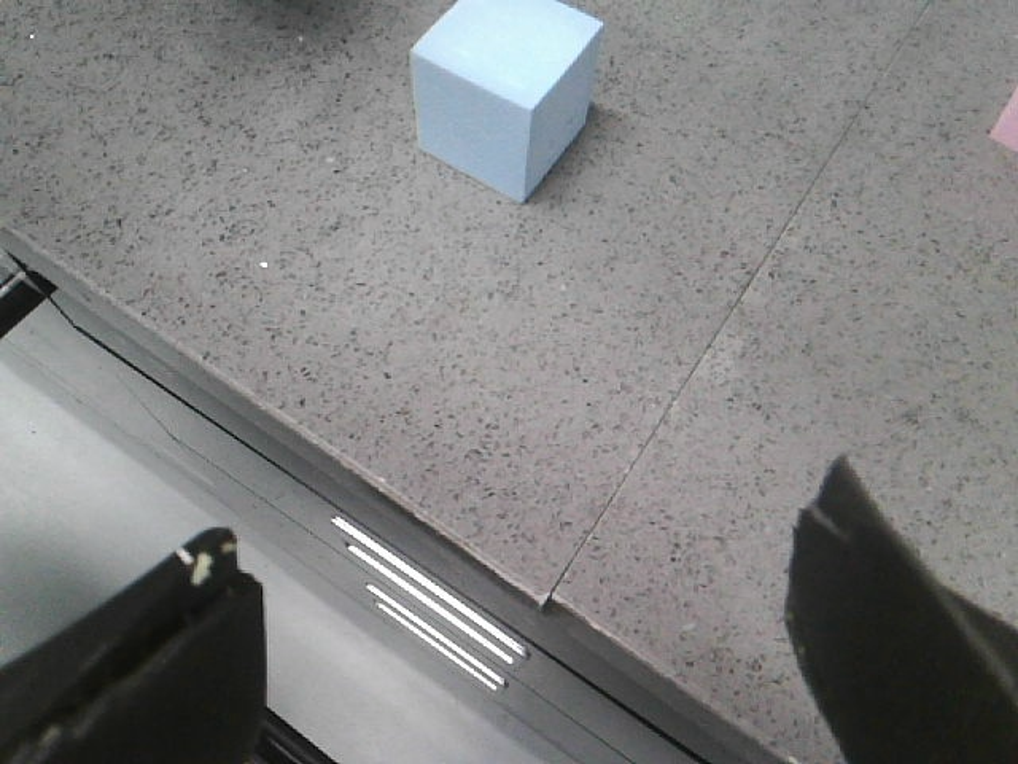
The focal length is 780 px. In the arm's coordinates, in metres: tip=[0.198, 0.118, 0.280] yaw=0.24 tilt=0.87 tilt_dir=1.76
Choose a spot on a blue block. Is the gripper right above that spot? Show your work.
Blue block: at (503, 67)
Going straight down, the gripper lands at: (496, 705)
Offset right in the picture ~ 0.003 m
Offset up in the picture ~ 0.229 m
Picture right, in the arm's axes = (cos(yaw), sin(yaw)) = (cos(0.24), sin(0.24)) = (0.971, 0.238)
Picture up, in the arm's axes = (-sin(yaw), cos(yaw)) = (-0.238, 0.971)
Move = offset right * picture right + offset up * picture up = 0.003 * (0.971, 0.238) + 0.229 * (-0.238, 0.971) = (-0.052, 0.223) m
Target = tip + move = (0.198, 0.118) + (-0.052, 0.223) = (0.146, 0.341) m
Length of the move = sqrt((-0.052)**2 + 0.223**2) = 0.229 m
Lined up (within 0.02 m)? 0.229 >= 0.02, so no
